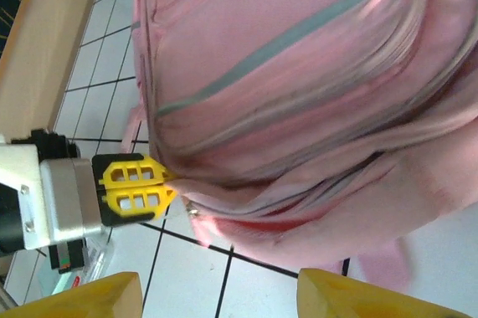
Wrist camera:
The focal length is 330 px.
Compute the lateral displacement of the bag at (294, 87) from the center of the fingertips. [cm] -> 5.3 centimeters right.
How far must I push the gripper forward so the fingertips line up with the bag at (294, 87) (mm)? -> ~150 millimeters.
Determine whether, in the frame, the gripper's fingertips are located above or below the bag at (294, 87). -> Below.
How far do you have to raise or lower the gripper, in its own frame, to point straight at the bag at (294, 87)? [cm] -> 2.2 centimeters up.
